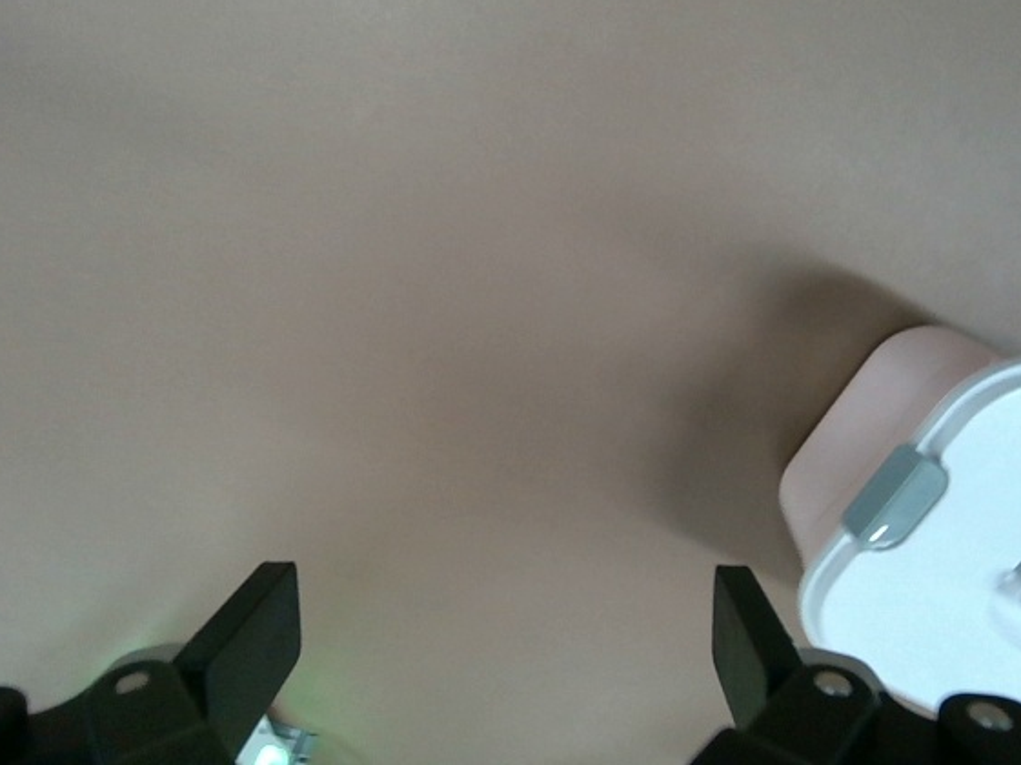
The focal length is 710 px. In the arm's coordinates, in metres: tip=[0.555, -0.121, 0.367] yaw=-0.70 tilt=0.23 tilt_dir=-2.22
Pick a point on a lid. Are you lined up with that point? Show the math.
Lid: at (1000, 600)
Going straight down, the gripper lands at: (527, 259)
Gap right in the picture ≈ 0.294 m
Gap up in the picture ≈ -0.193 m
Picture right, in the arm's axes = (cos(yaw), sin(yaw)) = (cos(-0.70), sin(-0.70)) = (0.765, -0.644)
Picture up, in the arm's axes = (-sin(yaw), cos(yaw)) = (0.644, 0.765)
Move = gap right · picture right + gap up · picture up = 0.294 · (0.765, -0.644) + (-0.193) · (0.644, 0.765) = (0.101, -0.337) m
Goal = tip + move = (0.555, -0.121) + (0.101, -0.337) = (0.656, -0.458) m
Length of the move = √(0.101² + (-0.337)²) = 0.352 m
Lined up (within 0.02 m)? 0.352 ≥ 0.02, so no
